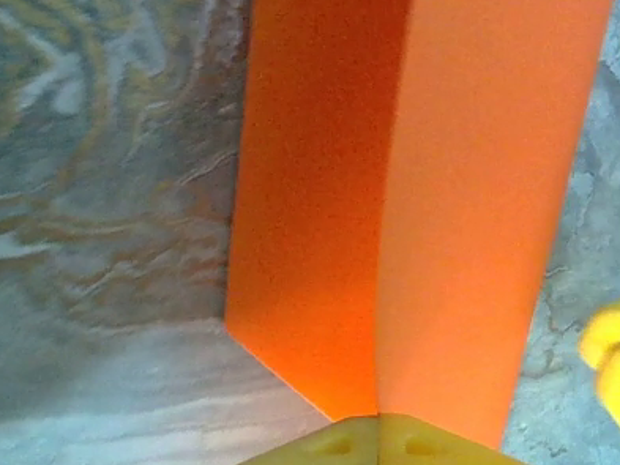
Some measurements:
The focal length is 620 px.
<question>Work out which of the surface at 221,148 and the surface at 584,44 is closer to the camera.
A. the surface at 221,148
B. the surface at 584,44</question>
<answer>A</answer>
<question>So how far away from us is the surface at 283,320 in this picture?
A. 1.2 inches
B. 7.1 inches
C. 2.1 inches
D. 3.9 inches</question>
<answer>D</answer>
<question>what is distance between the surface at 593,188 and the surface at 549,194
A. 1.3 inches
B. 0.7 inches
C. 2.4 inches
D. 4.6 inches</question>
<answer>A</answer>
